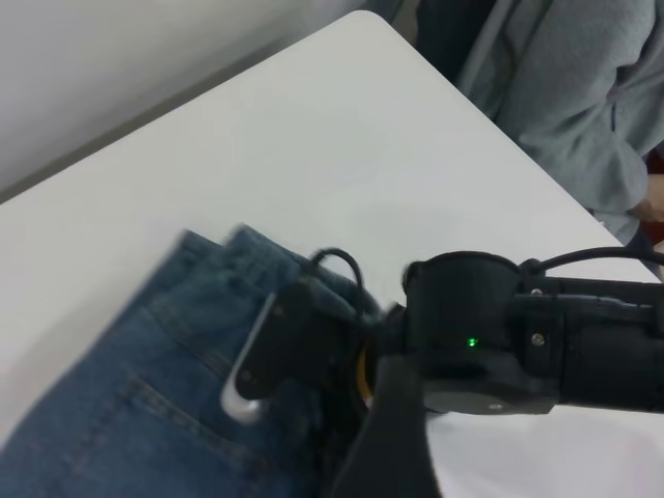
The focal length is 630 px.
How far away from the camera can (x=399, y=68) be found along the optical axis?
1.836ft

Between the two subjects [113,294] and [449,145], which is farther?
[449,145]

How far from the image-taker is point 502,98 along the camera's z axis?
28.25 inches

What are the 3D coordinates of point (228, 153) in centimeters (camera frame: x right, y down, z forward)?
(-7.9, -7.4, 45.5)

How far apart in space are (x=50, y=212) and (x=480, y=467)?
1.018 ft

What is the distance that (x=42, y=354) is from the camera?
1.139 ft

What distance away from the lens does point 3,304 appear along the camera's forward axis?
356mm

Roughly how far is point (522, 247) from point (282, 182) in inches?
7.40

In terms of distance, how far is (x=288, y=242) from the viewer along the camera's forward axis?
1.403 feet

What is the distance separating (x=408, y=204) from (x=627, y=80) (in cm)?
33.4

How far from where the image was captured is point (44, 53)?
36.6 cm

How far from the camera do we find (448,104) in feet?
1.810

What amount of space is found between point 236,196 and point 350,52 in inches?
7.72

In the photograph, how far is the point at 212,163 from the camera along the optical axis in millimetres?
446

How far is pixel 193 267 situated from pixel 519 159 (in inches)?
11.50

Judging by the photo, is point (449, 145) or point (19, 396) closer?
point (19, 396)

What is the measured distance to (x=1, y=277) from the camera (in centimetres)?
36.3

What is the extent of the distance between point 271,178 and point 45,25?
0.168 m

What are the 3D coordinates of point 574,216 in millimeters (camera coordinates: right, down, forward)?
(190, -33, 516)

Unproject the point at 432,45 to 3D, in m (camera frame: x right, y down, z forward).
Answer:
(0.105, -0.239, 0.721)

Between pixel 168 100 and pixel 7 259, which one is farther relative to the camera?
pixel 168 100
